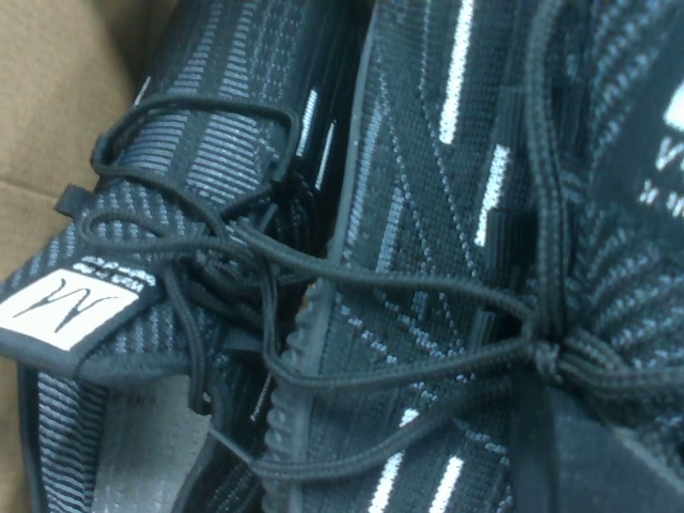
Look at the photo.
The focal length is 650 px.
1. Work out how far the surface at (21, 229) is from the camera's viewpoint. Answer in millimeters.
I'd estimate 208 mm.
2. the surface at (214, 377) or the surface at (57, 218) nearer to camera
I'd say the surface at (214, 377).
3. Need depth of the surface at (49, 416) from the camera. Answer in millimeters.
Its depth is about 191 mm.
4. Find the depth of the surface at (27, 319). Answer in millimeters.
Roughly 158 mm.
